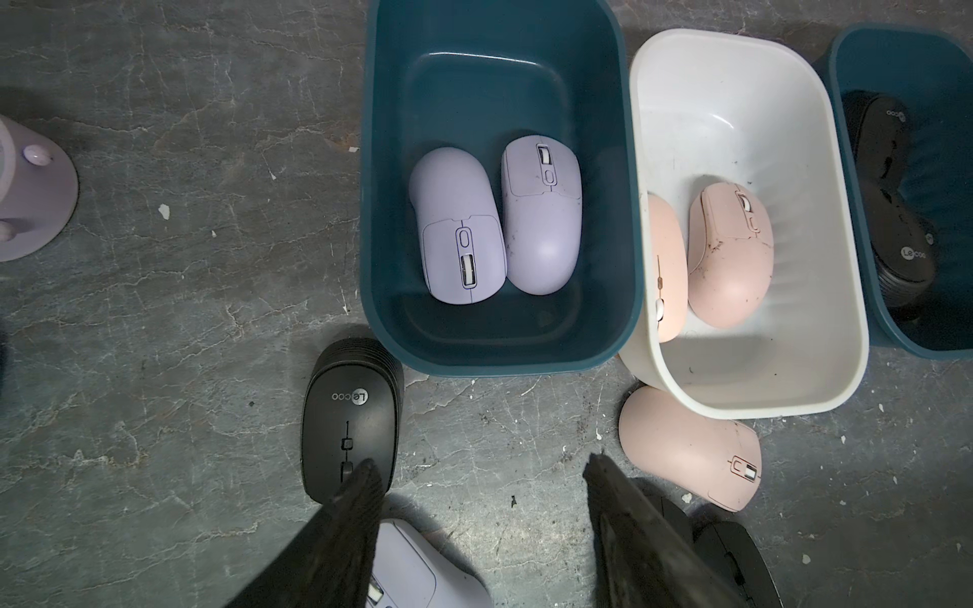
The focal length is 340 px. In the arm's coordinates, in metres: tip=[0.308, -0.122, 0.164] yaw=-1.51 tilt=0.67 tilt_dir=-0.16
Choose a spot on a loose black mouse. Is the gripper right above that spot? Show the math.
Loose black mouse: at (347, 420)
Where the gripper would land: (449, 407)
Gap right in the picture ≈ -0.063 m
Gap up in the picture ≈ -0.001 m
Picture right, in the arm's axes = (cos(yaw), sin(yaw)) = (cos(-1.51), sin(-1.51)) = (0.061, -0.998)
Picture up, in the arm's axes = (-sin(yaw), cos(yaw)) = (0.998, 0.061)
Move = gap right · picture right + gap up · picture up = -0.063 · (0.061, -0.998) + (-0.001) · (0.998, 0.061) = (-0.005, 0.063) m
New position = tip + move = (0.308, -0.122) + (-0.005, 0.063) = (0.303, -0.059) m
Distance to move = √((-0.005)² + 0.063²) = 0.063 m
Lined up (within 0.02 m)? 0.063 ≥ 0.02, so no
